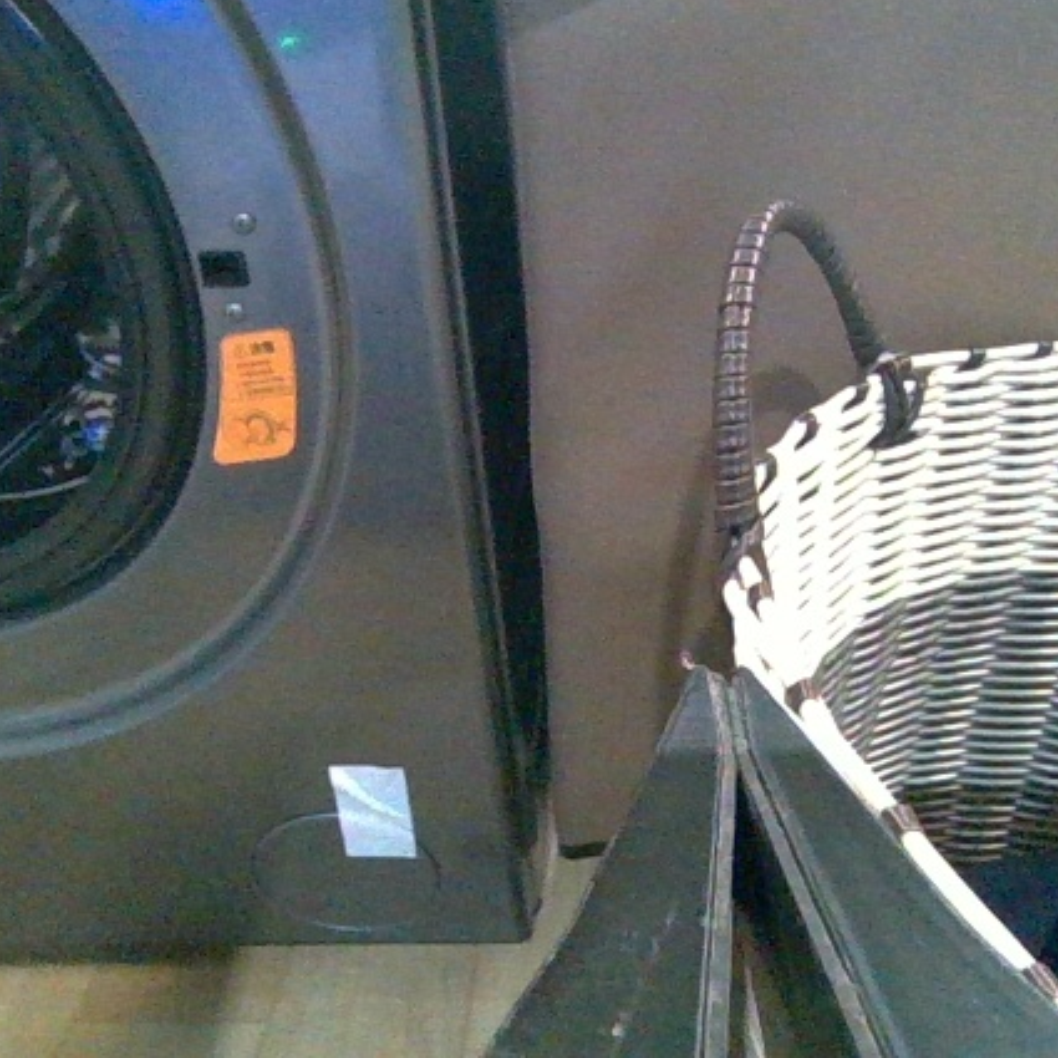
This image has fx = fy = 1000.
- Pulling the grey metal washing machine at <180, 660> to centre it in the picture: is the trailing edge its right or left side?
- left
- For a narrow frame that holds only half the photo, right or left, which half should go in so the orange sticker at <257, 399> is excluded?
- right
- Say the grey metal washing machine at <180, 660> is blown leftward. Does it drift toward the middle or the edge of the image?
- the edge
